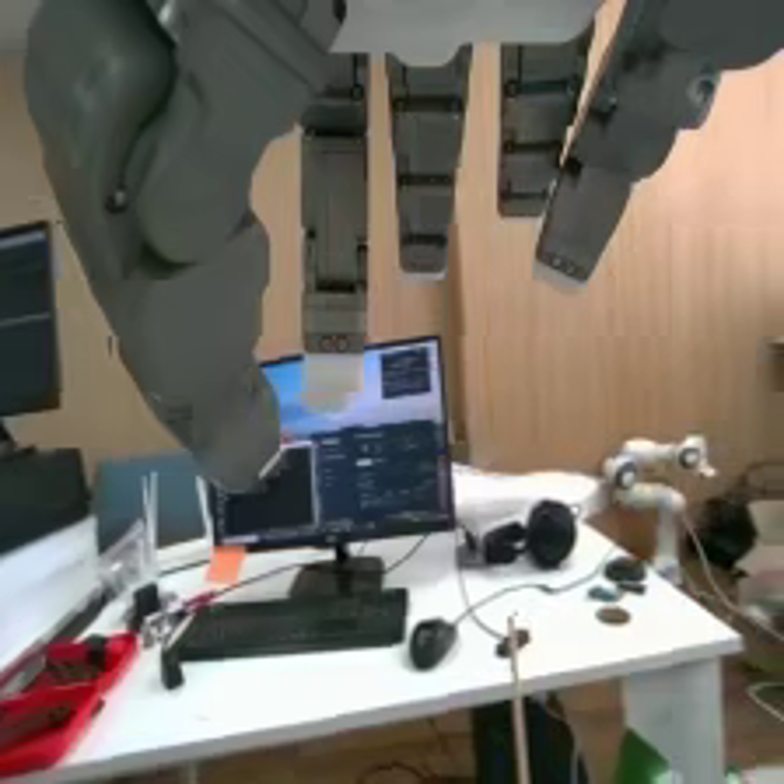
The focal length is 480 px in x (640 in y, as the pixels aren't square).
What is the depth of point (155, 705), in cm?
75.3
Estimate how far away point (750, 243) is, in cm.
282.9
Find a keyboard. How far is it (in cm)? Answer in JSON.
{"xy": [323, 624], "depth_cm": 89.0}
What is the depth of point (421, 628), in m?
0.79
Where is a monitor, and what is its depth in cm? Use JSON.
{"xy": [29, 323], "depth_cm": 106.1}
